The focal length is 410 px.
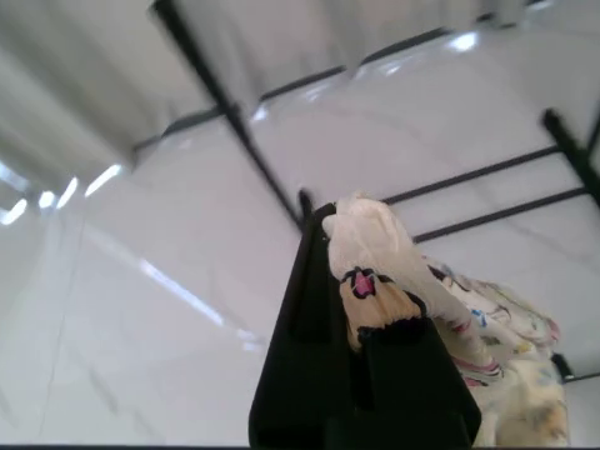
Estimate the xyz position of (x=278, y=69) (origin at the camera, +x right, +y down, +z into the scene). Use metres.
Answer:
(-0.079, -0.569, 1.477)

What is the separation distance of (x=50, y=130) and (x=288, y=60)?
0.880 m

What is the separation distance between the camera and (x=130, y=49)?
1340 millimetres

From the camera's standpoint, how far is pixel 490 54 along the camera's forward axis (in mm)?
1317

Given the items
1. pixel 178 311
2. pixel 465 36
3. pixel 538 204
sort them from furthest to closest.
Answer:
1. pixel 465 36
2. pixel 178 311
3. pixel 538 204

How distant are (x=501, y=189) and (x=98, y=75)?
1335mm

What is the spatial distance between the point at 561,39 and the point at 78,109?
1612 millimetres

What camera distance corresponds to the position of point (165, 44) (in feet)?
4.337

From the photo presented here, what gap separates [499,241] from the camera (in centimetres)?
99.0

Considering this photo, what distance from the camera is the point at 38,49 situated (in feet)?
4.116

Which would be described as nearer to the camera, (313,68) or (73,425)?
(73,425)

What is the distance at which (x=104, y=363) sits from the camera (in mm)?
1178

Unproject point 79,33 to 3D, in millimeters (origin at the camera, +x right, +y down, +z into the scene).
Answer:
(-692, -603, 1261)

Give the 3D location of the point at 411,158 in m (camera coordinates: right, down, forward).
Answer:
(0.336, -0.199, 1.206)

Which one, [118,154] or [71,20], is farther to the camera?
[118,154]

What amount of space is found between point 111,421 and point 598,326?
1195 mm

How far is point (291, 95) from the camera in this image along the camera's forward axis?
1.508m

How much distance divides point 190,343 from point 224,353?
4.56 inches

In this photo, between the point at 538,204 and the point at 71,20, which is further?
the point at 71,20

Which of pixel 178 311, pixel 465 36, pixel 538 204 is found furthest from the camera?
pixel 465 36

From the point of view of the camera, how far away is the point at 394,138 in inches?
49.84

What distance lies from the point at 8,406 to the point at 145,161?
928 millimetres

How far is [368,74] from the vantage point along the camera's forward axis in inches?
57.08
